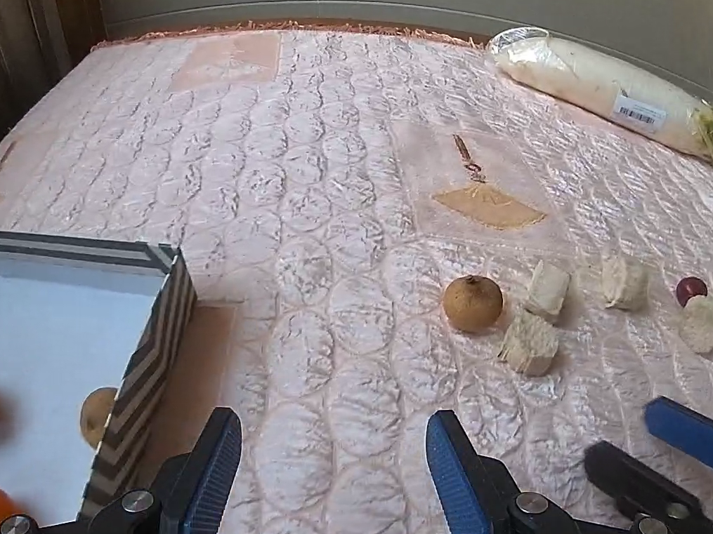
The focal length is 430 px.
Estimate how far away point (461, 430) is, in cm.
10.5
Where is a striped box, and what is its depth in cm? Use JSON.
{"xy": [148, 344], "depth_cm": 15.2}
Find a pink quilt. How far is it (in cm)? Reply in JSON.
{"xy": [338, 175], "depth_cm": 26.3}
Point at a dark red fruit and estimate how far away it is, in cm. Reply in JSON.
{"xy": [690, 289], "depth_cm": 20.7}
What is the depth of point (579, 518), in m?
0.147
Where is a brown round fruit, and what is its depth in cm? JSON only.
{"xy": [473, 303], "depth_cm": 18.5}
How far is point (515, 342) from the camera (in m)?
0.182
